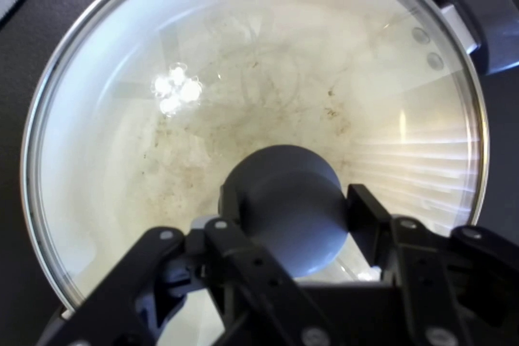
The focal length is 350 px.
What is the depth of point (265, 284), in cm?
8.8
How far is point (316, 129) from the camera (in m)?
0.268
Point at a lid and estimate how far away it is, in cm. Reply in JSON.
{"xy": [188, 82], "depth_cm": 24.9}
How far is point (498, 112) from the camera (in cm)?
28.4
